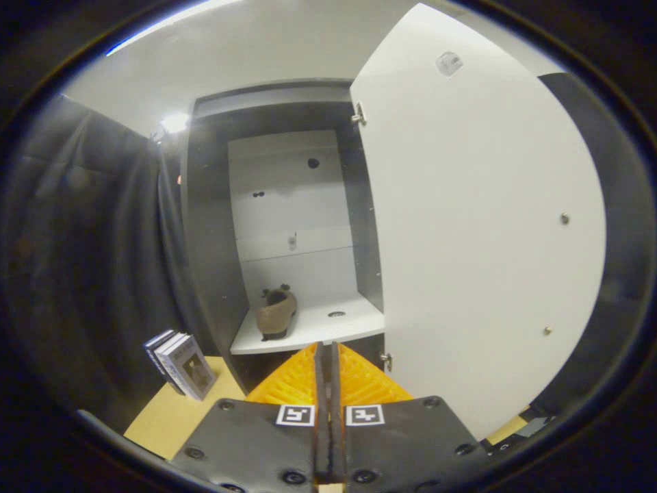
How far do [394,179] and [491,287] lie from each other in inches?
9.04

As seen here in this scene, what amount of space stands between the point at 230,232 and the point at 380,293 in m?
0.450

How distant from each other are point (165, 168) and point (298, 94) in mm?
818

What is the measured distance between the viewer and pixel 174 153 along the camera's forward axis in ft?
2.634

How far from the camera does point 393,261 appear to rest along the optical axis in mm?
378

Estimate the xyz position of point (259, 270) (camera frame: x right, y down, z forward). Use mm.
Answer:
(-213, 85, 669)

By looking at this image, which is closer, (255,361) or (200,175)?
(200,175)

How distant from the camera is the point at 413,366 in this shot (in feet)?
1.051

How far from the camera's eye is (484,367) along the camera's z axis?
16.5cm

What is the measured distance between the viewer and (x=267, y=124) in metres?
0.506

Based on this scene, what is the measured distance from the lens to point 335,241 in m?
0.700

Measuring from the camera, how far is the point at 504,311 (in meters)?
0.153

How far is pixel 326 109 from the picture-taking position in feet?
1.444

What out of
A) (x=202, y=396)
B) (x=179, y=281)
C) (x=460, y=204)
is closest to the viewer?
(x=460, y=204)

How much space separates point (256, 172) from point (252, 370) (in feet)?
2.151

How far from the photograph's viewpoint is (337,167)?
0.686 m

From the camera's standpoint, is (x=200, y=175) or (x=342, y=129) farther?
(x=342, y=129)

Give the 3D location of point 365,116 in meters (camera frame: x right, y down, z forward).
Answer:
(0.069, -0.289, 0.362)

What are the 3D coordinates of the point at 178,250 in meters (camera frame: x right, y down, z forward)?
(-0.644, 0.015, 0.815)

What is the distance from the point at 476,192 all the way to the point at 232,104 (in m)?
0.481

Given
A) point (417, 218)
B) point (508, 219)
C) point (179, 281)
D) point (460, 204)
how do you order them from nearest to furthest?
point (508, 219) < point (460, 204) < point (417, 218) < point (179, 281)

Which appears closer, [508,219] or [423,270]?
[508,219]

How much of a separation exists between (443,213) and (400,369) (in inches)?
13.81
